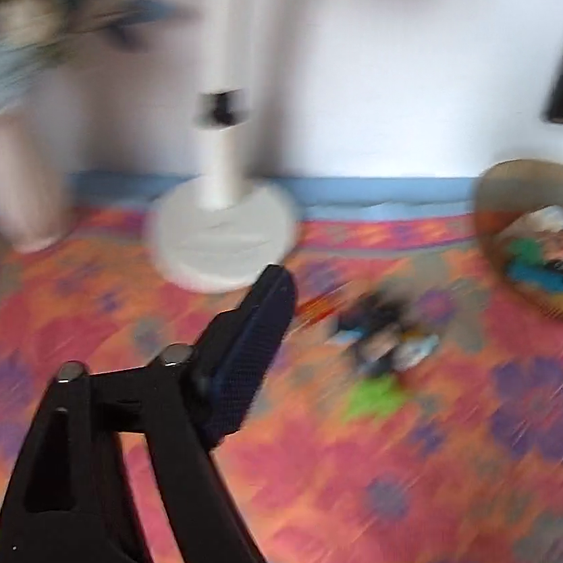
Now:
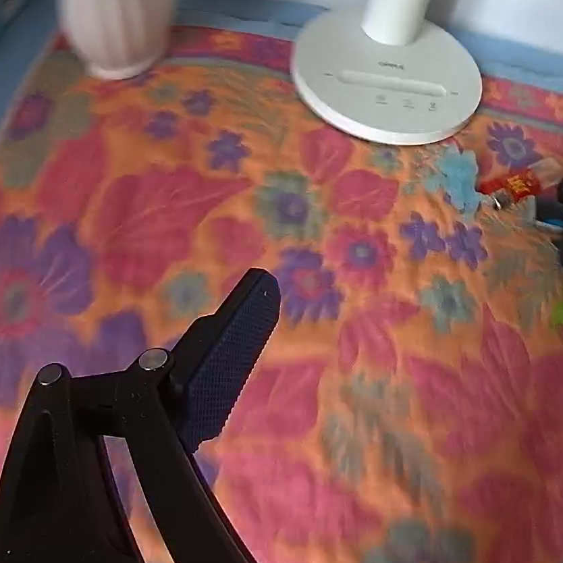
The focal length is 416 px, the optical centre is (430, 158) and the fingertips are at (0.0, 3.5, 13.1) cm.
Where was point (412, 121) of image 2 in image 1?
[239, 267]
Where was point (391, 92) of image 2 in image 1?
[222, 246]
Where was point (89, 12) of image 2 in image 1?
[7, 206]
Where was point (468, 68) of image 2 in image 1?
[280, 218]
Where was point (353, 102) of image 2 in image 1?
[195, 258]
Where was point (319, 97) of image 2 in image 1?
[172, 257]
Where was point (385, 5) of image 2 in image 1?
[210, 178]
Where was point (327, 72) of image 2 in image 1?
[175, 237]
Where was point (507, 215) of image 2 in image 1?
[308, 335]
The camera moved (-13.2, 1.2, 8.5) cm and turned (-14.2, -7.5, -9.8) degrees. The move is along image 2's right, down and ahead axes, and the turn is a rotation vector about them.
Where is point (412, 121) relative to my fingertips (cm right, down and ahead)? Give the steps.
In image 1: (239, 267)
Lens distortion: too large to triangulate
Estimated depth ≈ 29.4 cm
Right of the camera = (x - centre x) × depth / focal length = (412 - 430) × 29.4 / 416 = -1.3 cm
Down from the camera = (y - centre y) × depth / focal length = (121 - 158) × 29.4 / 416 = -2.6 cm
Offset = (right, down, depth) - fingertips = (-1.3, -2.6, 29.4) - (0.0, 3.5, 13.1) = (-1.3, -6.1, 16.3) cm
Between the fingers? no
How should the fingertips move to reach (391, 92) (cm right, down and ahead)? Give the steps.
In image 1: (222, 246)
Lens distortion: too large to triangulate
Estimated depth ≈ 30.6 cm
Right of the camera ≈ -2.8 cm
Down from the camera ≈ -5.0 cm
Offset = (right, down, depth) - fingertips = (-2.8, -5.0, 30.6) - (0.0, 3.5, 13.1) = (-2.8, -8.5, 17.5) cm
Between the fingers? no
